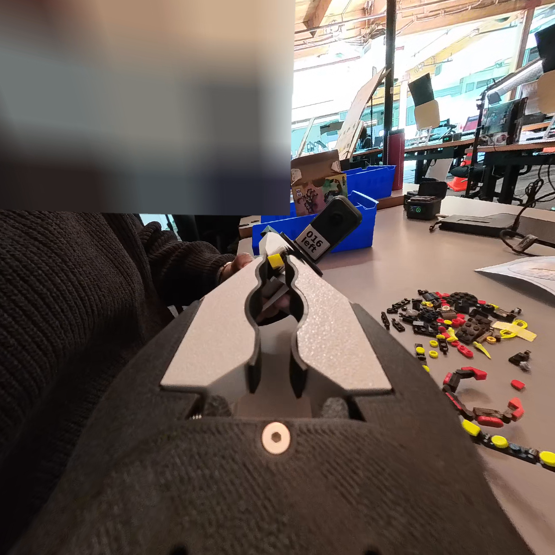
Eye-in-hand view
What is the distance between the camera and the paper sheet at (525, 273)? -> approximately 32.7 cm
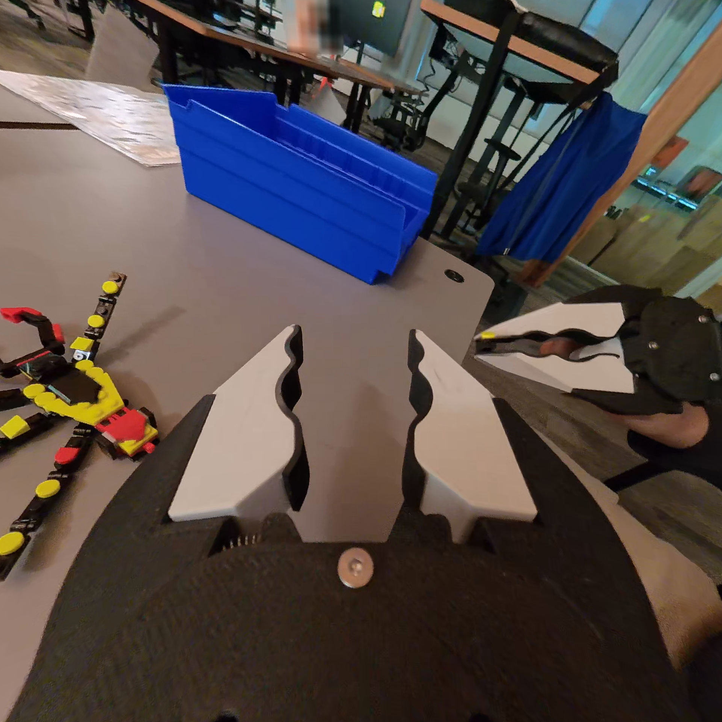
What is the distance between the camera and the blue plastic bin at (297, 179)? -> approximately 32.1 cm
